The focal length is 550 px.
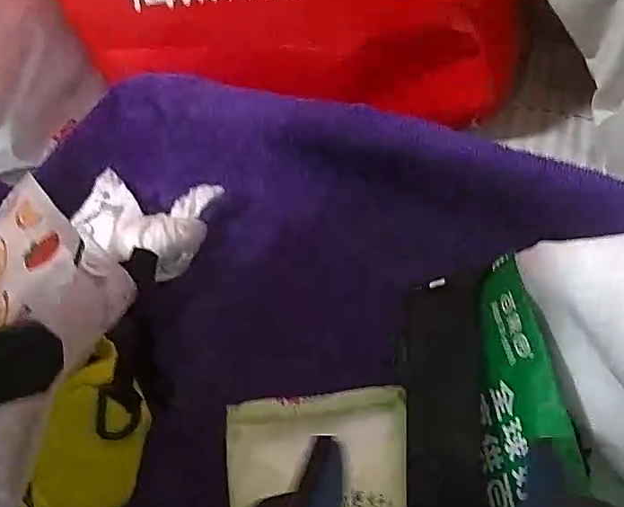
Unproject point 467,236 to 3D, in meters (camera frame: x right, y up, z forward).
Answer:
(0.055, 0.006, 0.192)

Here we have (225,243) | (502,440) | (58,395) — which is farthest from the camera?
(225,243)

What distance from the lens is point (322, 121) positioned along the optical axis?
8.46 inches

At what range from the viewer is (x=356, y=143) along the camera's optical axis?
208 millimetres

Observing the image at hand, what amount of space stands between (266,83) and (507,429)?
182 mm

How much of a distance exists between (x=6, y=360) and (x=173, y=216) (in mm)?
119

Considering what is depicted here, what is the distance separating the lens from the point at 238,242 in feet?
0.737

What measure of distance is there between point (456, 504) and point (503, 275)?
0.063m

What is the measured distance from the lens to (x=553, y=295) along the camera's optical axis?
122mm

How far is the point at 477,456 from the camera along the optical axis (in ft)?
0.420

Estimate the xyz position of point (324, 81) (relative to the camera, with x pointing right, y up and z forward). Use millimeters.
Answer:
(3, 73, 227)

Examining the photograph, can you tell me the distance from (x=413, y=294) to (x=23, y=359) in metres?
0.111

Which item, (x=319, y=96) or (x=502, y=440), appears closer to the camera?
(x=502, y=440)

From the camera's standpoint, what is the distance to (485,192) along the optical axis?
0.604ft

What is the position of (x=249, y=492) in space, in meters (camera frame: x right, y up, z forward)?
(-0.019, -0.063, 0.139)

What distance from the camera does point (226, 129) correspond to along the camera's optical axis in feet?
0.790

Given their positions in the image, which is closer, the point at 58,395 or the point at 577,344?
the point at 577,344

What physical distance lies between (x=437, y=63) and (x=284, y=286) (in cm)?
10.3

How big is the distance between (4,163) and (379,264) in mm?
255

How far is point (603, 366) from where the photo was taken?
10.8 cm

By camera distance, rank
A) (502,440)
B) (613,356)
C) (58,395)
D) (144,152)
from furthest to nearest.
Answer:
(144,152) → (58,395) → (502,440) → (613,356)

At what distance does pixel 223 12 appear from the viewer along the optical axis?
8.63 inches

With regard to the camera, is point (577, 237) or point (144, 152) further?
point (144, 152)
